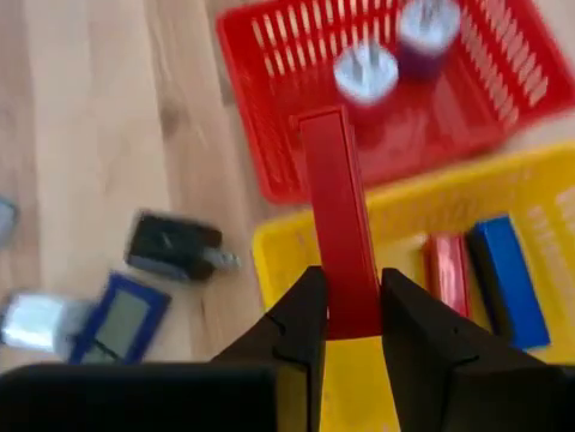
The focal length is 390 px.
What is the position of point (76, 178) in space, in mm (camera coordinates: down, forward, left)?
(-24, 262, 136)

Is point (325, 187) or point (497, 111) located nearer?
point (325, 187)

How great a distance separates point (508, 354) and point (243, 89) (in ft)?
0.562

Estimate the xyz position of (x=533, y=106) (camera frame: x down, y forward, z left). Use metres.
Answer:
(-0.057, 0.192, -0.128)

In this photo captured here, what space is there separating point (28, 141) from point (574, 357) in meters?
0.353

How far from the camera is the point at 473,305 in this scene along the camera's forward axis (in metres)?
0.194

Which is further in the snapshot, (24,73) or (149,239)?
(24,73)

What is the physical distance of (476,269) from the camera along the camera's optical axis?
7.69 inches

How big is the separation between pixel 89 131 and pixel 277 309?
0.797ft

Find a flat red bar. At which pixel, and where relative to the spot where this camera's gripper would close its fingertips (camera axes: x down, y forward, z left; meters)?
(339, 204), offset (-0.022, -0.009, 0.005)

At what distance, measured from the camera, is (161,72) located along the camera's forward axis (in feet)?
0.894

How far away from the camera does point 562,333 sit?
18.7 centimetres

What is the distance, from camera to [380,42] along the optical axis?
23.8cm

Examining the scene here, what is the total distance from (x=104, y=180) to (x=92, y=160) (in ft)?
0.058

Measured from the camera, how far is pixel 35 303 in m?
0.213

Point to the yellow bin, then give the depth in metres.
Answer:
[568, 276], 0.180 metres

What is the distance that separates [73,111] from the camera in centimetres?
27.5

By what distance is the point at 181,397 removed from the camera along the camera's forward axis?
0.121 feet

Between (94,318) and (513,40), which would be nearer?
(513,40)
